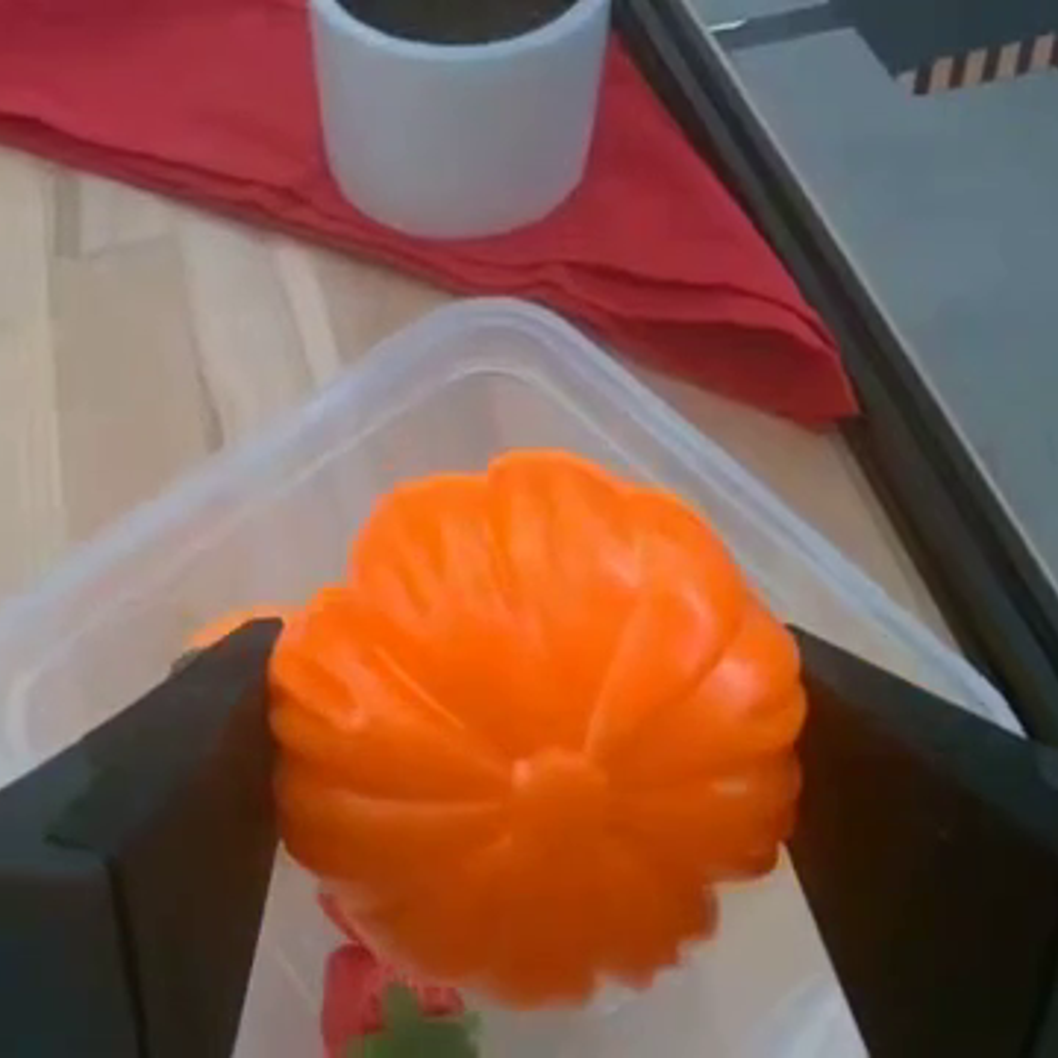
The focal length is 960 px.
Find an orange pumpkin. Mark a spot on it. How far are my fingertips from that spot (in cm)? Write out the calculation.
Where the fingertips would meet: at (508, 684), depth ≈ 10.9 cm
Orange pumpkin: at (539, 692), depth ≈ 7.8 cm
Forward = object depth - fingertip depth = 7.8 - 10.9 = -3.1 cm
Right of the fingertips ≈ 0.0 cm
Down from the fingertips ≈ -0.5 cm
Straight-line distance = √(forward² + right² + down²) = √((-3.1)² + 0.0² + (-0.5)²) = 3.1 cm
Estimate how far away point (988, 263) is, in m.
1.406
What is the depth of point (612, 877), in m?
0.080
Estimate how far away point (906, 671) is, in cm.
20.3
